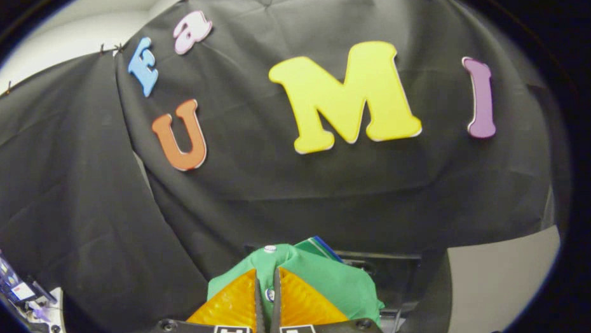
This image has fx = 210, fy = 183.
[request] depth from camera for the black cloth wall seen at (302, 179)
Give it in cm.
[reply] 68.4 cm, roughly.
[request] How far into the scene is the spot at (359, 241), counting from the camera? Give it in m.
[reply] It's about 0.688 m away.
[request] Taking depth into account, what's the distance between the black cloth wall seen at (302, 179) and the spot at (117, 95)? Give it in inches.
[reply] Best guess: 45.4 in.
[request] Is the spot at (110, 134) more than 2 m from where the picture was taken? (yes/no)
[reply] No
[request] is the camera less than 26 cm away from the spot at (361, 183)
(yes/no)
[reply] No
